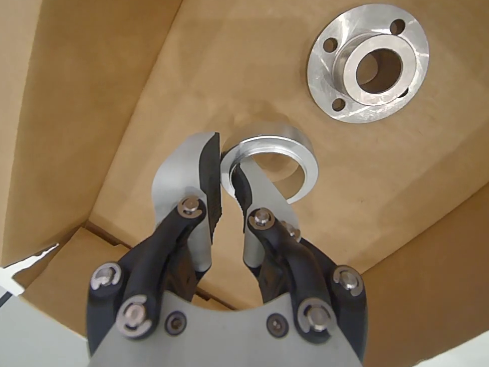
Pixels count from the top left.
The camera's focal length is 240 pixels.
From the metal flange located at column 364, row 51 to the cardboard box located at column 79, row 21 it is twelve centimetres.
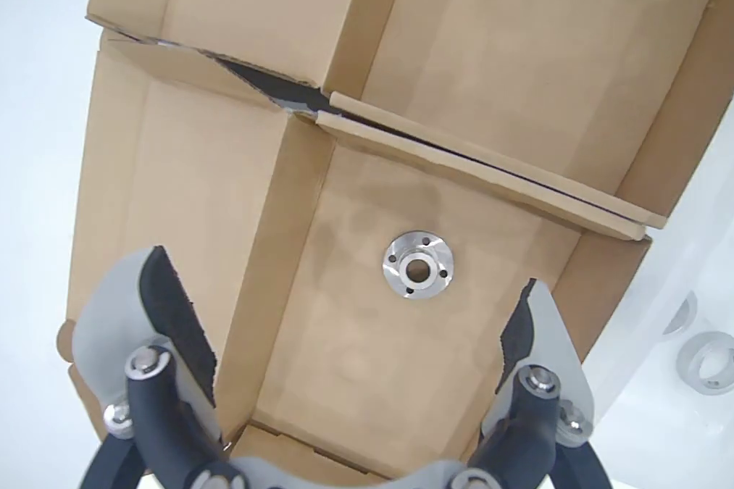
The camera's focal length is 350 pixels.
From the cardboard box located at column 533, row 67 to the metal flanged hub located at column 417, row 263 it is sixteen centimetres.
